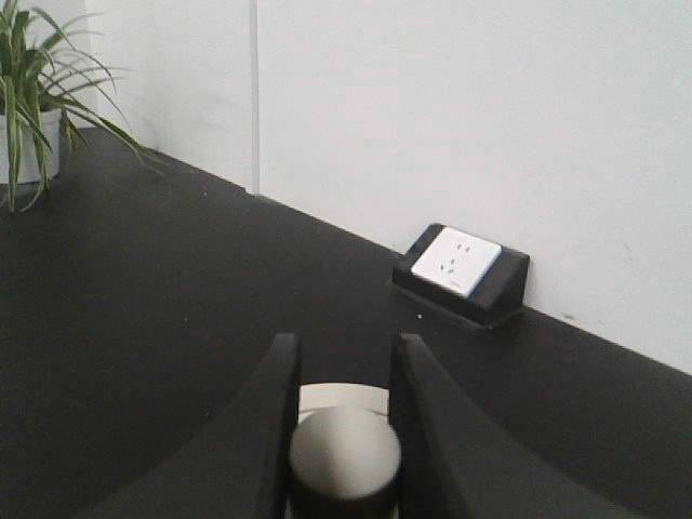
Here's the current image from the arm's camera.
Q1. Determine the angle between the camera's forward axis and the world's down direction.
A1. 65°

